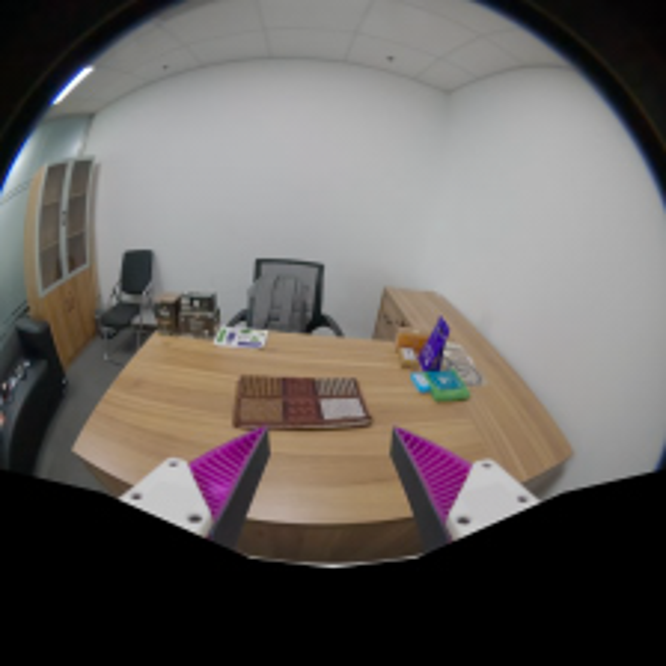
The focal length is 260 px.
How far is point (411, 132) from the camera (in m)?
1.51
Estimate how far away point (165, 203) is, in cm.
156.2
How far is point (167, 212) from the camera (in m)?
1.60
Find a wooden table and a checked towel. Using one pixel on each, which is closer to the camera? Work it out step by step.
Wooden table: at (179, 417), depth ≈ 55.2 cm
Checked towel: at (301, 402), depth ≈ 67.0 cm
Compare the depths: 55.2 < 67.0
Closer: wooden table
